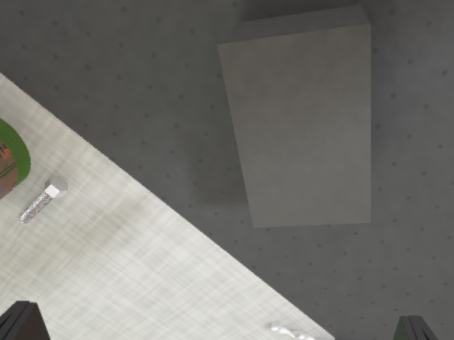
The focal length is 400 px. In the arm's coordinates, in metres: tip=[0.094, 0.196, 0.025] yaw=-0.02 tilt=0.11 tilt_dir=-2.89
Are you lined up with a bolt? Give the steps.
Bolt: at (45, 198)
Where the gripper would land: (263, 154)
Error right in the picture ≈ -0.156 m
Error up in the picture ≈ -0.069 m
Picture right, in the arm's axes = (cos(yaw), sin(yaw)) = (cos(-0.02), sin(-0.02)) = (1.000, -0.020)
Picture up, in the arm's axes = (-sin(yaw), cos(yaw)) = (0.020, 1.000)
Move = error right × picture right + error up × picture up = -0.156 × (1.000, -0.020) + (-0.069) × (0.020, 1.000) = (-0.157, -0.066) m
Target = tip + move = (0.094, 0.196) + (-0.157, -0.066) = (-0.063, 0.130) m
Length of the move = √((-0.157)² + (-0.066)²) = 0.170 m
Lined up (within 0.02 m)? 0.170 ≥ 0.02, so no
